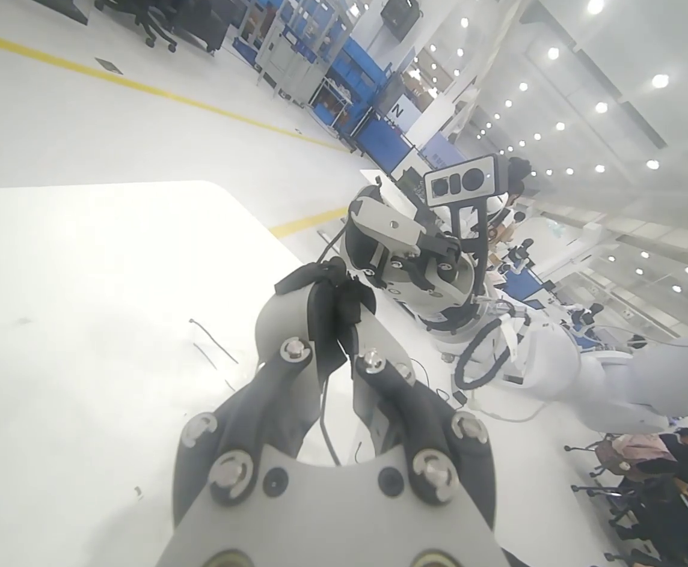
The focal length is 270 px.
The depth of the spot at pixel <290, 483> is 5.7 cm.
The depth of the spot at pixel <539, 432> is 280.2 cm.
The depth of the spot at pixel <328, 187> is 342.2 cm.
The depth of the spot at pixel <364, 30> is 488.7 cm.
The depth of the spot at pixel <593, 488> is 265.6 cm.
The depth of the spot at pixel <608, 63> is 398.8 cm.
